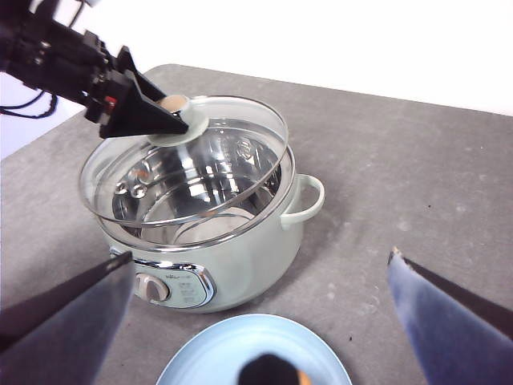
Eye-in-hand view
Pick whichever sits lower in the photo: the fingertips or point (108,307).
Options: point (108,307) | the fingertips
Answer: point (108,307)
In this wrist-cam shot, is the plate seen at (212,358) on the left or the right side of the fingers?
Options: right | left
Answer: left
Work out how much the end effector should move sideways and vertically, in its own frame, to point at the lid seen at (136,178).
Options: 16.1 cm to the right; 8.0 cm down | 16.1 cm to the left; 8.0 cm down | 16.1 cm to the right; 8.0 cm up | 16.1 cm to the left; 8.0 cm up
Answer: 16.1 cm to the left; 8.0 cm down
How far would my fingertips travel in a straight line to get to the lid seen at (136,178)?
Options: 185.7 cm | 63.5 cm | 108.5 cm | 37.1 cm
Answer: 37.1 cm
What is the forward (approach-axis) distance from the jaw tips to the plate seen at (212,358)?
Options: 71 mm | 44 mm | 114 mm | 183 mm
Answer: 183 mm
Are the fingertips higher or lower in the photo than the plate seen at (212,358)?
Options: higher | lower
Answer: higher
